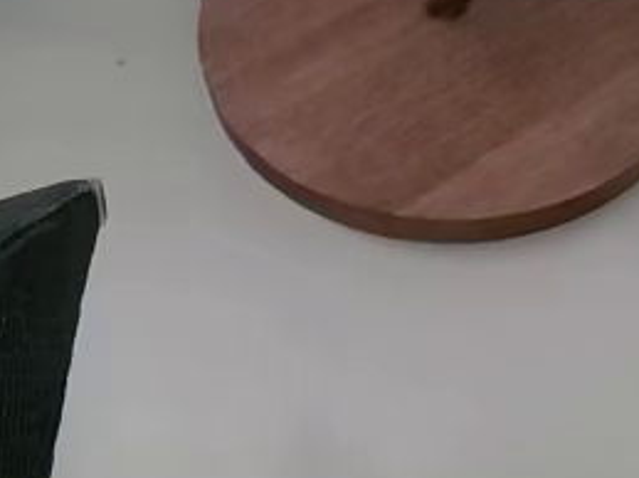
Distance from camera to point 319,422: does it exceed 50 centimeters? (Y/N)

N.

